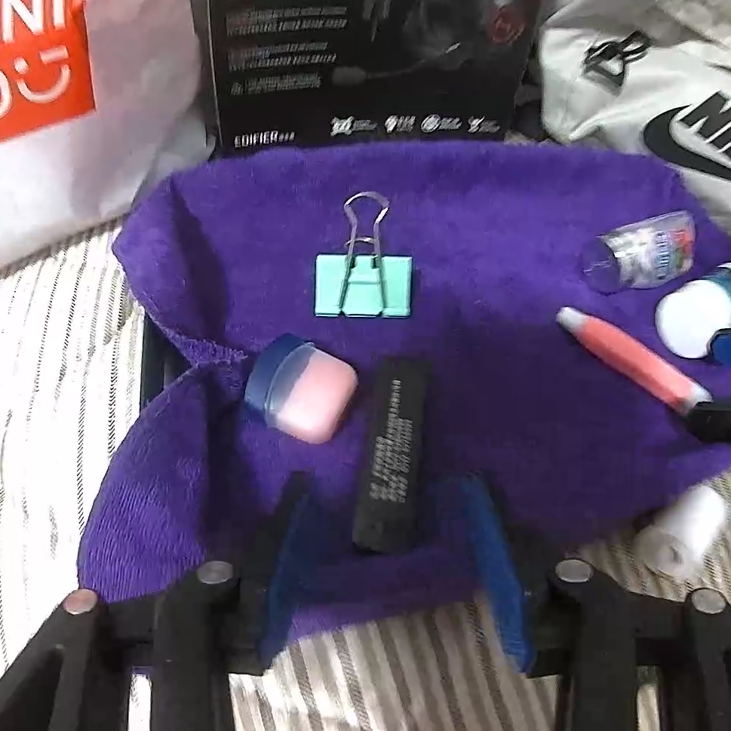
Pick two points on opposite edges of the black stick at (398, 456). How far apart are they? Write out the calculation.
Real size: about 2.0 cm
Edges: (365, 453), (421, 459)
Apparent size = sqrt((421 - 365)^2 + (459 - 453)^2) = 56 px
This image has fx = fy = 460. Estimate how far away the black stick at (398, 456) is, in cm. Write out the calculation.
Distance = focal length * real size / apparent size = 460 * 2.0 / 56 = 16.4 cm
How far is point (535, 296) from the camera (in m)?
0.227
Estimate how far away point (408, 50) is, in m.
0.243
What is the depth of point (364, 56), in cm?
24.0
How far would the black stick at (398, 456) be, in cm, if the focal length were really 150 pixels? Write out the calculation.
Distance = focal length * real size / apparent size = 150 * 2.0 / 56 = 5.4 cm
